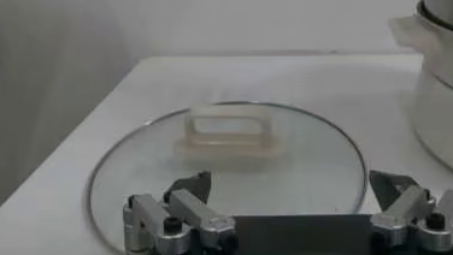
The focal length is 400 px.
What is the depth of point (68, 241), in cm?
33.4
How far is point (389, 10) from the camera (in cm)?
69.7
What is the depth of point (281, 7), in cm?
70.6
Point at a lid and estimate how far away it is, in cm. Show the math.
Pixel: (280, 155)
Opposite edges: (87, 193), (355, 146)
Span in the image = sqrt((355 - 87)^2 + (193 - 146)^2) = 272 px
Real span: about 28.6 cm
Distance from the camera = focal length * real span / span in the image = 400 * 28.6 / 272 = 42.1 cm
